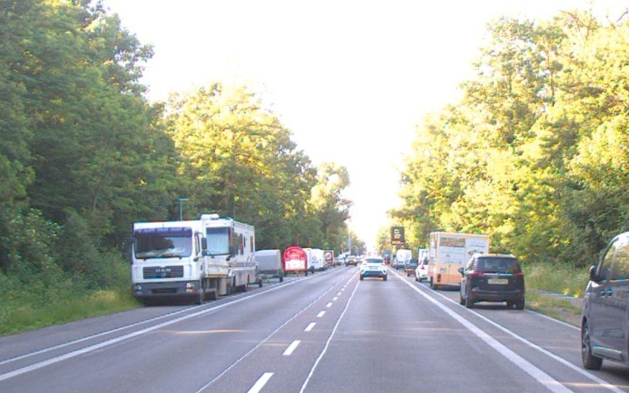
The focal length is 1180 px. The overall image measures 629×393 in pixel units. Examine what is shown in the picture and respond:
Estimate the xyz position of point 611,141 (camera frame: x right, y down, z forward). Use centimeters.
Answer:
(1220, -217, 4780)

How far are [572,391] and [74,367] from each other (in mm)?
7479

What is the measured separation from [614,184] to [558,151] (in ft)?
32.3

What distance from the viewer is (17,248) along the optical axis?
44.9 metres

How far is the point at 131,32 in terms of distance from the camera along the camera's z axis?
255 ft

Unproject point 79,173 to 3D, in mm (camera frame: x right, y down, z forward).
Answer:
(-10164, -909, 52044)

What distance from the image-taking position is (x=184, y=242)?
41.9 m

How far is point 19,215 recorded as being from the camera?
46991 mm

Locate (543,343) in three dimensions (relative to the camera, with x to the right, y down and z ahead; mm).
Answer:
(4282, 2612, 21717)

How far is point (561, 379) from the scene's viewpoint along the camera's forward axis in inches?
587

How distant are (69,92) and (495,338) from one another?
36075 mm

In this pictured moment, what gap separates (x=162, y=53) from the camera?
76.5 m

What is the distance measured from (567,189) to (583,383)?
37.9 meters

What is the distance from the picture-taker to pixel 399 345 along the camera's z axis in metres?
20.0

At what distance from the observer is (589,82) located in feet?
160

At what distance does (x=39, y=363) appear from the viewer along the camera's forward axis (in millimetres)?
18084

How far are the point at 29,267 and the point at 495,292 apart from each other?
19.0 metres
